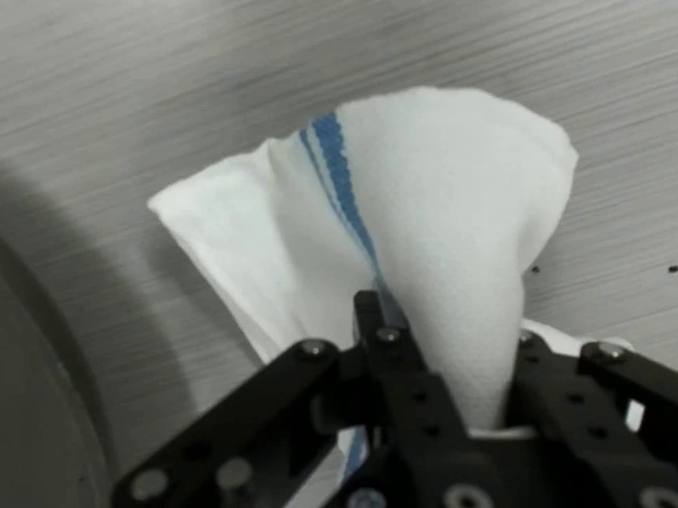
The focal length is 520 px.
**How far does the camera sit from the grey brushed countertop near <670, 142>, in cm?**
About 19.2 centimeters.

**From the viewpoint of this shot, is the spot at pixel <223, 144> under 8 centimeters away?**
Nope.

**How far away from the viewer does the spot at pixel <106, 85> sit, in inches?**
About 7.4 inches.

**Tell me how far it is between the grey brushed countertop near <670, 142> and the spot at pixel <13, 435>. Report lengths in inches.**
About 11.7 inches.

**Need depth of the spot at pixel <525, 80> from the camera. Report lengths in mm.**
About 187 millimeters.

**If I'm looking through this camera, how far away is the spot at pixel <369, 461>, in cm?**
About 9.2 centimeters.

